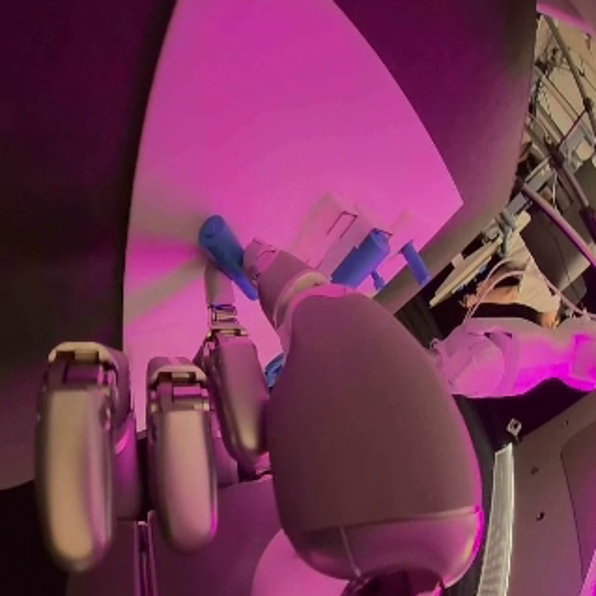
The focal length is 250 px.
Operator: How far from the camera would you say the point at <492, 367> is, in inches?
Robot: ~13.1 in
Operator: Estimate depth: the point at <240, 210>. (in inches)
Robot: ~4.8 in
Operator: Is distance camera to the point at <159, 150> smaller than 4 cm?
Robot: No
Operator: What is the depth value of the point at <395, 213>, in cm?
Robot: ~21.6 cm
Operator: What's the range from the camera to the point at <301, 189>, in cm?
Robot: ~13.5 cm
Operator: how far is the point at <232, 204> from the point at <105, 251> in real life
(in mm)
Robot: ~62 mm
